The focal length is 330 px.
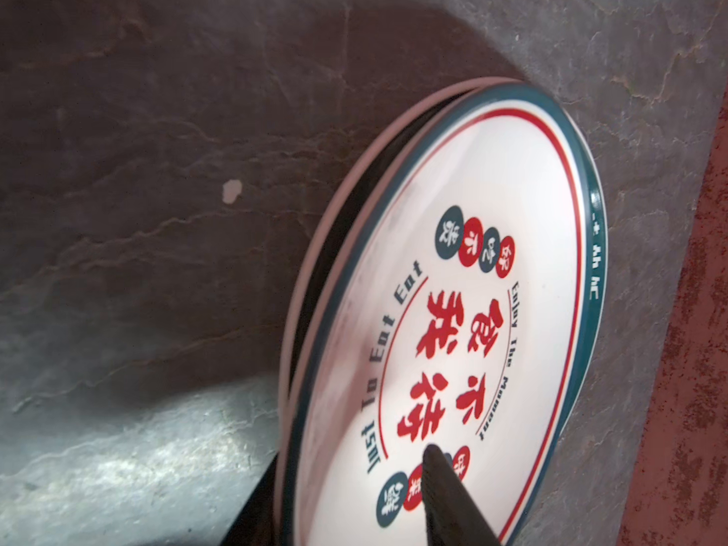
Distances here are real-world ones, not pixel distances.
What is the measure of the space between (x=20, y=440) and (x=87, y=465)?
0.057ft

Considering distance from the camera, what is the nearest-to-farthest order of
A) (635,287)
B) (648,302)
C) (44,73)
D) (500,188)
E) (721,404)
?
(44,73)
(500,188)
(635,287)
(648,302)
(721,404)

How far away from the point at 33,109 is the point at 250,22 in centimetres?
5.9

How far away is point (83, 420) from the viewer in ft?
0.301

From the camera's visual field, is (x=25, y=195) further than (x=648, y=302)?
No

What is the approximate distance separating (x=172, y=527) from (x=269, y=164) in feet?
0.383

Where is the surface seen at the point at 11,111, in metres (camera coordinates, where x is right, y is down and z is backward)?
(-0.080, -0.034, -0.075)

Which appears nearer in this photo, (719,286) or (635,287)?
(635,287)

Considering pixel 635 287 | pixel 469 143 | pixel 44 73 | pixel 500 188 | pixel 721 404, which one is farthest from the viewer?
pixel 721 404

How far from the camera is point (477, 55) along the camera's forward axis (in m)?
0.149

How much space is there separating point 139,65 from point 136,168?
2.4 centimetres

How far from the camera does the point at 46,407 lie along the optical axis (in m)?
0.087

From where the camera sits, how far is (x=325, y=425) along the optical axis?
0.307ft

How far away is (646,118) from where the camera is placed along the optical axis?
9.84 inches

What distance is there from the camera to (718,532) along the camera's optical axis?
0.386m

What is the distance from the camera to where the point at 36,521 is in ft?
0.294

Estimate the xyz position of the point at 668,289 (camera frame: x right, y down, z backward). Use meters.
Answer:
(0.304, 0.015, -0.340)

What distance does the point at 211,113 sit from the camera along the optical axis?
9.7 cm

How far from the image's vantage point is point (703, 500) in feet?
1.302

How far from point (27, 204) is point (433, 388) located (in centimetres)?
13.9

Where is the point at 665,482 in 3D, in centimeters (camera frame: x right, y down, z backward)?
(37.8, 24.5, -42.5)

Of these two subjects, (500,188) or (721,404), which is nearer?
(500,188)

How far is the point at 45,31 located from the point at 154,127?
1.03 inches
